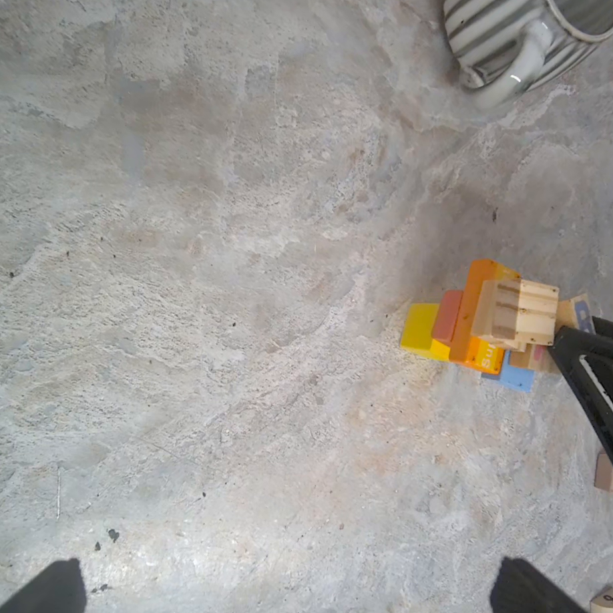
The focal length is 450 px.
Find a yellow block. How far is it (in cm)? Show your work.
Position in the image: (415, 340)
Edges: (423, 355), (432, 303)
Span in the image = sqrt((432 - 423)**2 + (355 - 303)**2) = 53 px
Physical span ~ 3.2 cm
Depth = focal length * physical span / span in the image = 450 * 3.2 / 53 = 27.2 cm
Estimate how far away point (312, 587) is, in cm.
28.9
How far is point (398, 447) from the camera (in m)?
0.312
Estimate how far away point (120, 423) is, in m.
0.233
